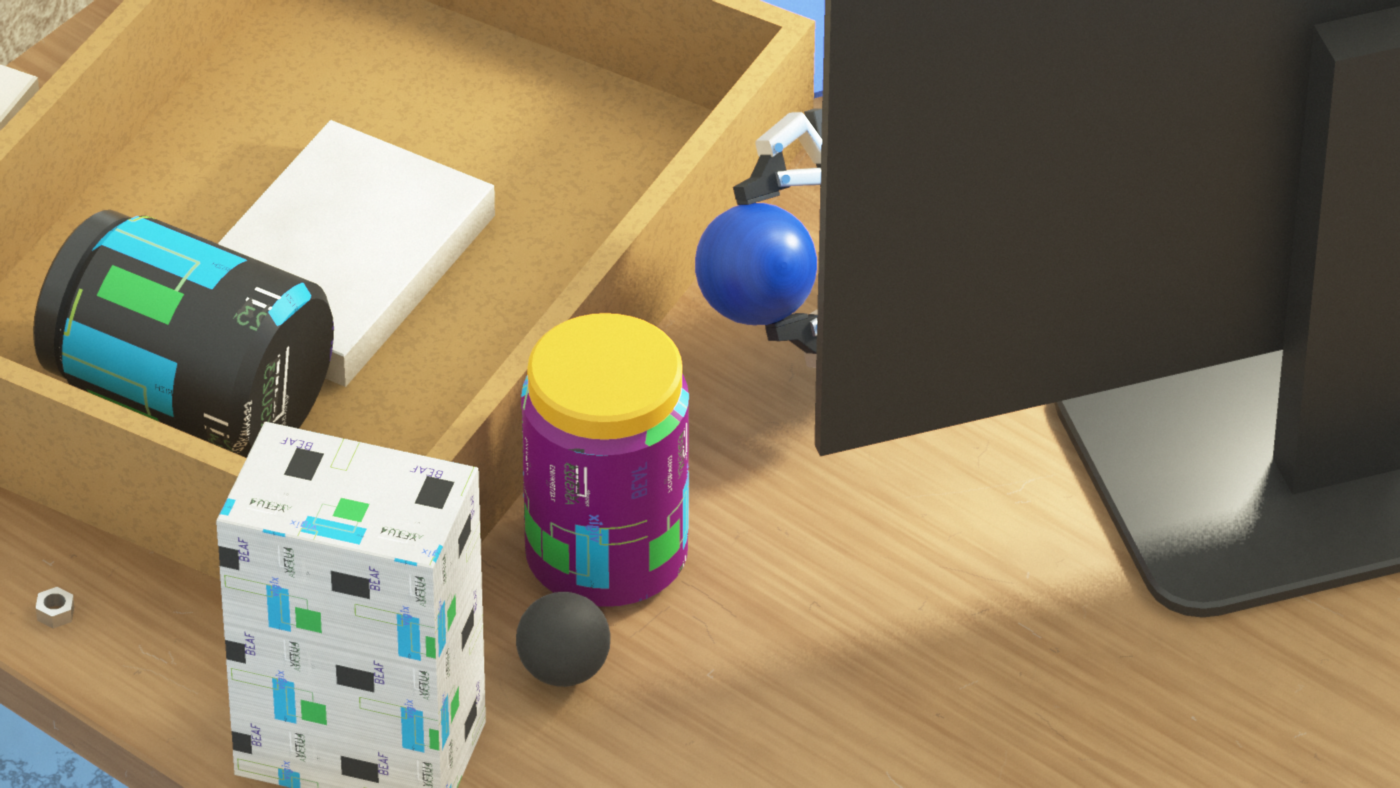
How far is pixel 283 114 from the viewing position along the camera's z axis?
316.3cm

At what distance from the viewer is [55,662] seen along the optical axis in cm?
290.6

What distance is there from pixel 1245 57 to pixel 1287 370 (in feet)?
0.645

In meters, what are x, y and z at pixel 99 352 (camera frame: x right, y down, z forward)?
(-0.278, -0.019, 2.960)

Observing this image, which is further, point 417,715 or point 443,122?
point 443,122

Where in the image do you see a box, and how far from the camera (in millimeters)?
(364, 233), 3072 millimeters

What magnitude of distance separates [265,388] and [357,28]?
1.042ft

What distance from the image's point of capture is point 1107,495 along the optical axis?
2.971 m

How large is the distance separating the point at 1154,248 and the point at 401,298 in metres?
0.391

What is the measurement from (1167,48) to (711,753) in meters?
0.379

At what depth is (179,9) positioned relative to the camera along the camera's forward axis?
3145 millimetres

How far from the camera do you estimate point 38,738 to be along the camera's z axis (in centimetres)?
375.7

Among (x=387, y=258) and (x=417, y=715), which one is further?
(x=387, y=258)

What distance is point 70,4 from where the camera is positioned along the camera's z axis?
149.81 inches

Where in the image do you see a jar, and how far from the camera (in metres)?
(605, 459), 2.856 metres

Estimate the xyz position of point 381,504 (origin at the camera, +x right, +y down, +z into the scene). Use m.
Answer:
(-0.137, 0.047, 2.748)

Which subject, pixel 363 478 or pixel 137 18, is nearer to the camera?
pixel 363 478

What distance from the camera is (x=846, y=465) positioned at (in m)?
2.997

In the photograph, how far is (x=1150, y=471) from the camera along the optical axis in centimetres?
298.1
